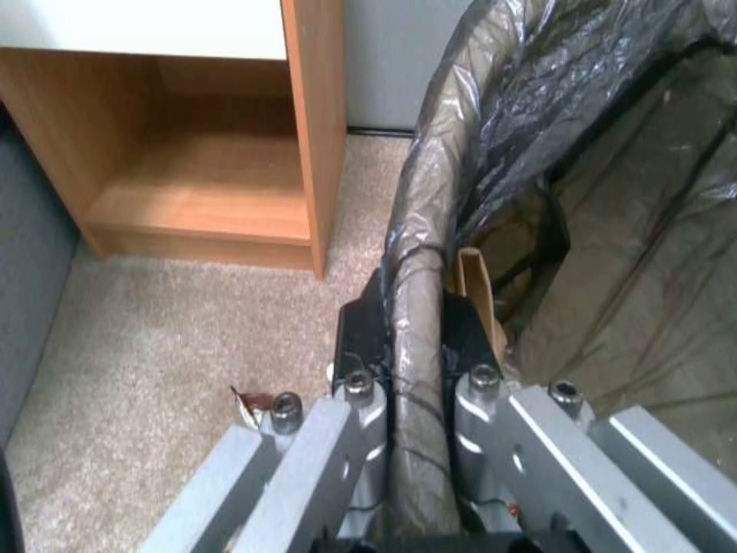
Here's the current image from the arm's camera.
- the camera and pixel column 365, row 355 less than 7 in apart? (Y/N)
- Y
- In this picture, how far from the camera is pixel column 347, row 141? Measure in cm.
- 82.8 cm
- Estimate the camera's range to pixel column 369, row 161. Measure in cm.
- 79.3 cm
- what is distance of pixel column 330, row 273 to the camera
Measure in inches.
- 26.2 in
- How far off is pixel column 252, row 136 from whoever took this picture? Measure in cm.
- 74.0 cm
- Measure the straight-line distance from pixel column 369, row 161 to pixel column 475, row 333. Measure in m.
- 0.704 m
